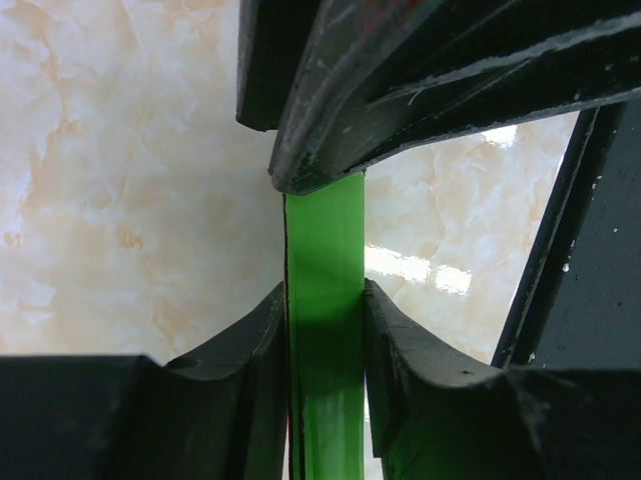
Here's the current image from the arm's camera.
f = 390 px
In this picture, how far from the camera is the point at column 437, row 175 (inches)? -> ~8.1 in
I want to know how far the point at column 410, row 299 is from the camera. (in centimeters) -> ~21.4 cm
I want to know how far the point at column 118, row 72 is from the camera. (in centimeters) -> ~19.0 cm
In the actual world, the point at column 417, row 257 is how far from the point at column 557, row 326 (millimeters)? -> ~91 mm
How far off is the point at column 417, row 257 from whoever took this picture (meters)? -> ~0.211 m
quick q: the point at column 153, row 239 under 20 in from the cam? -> yes
